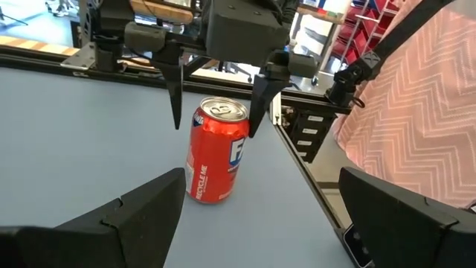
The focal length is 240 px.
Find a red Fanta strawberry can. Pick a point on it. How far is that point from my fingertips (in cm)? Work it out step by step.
Where the fingertips would meet: at (262, 179), depth ≈ 11.0 cm
Red Fanta strawberry can: at (218, 152), depth ≈ 26.1 cm
Ahead = object depth - fingertip depth = 26.1 - 11.0 = 15.1 cm
Right of the fingertips ≈ -3.4 cm
Down from the fingertips ≈ -0.3 cm
Distance = sqrt(ahead^2 + right^2 + down^2) = sqrt(15.1^2 + (-3.4)^2 + (-0.3)^2) = 15.5 cm
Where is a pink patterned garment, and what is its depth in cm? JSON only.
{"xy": [416, 112], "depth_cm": 194.3}
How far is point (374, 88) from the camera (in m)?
2.37
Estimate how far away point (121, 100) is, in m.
0.49
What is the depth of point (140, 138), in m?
0.40
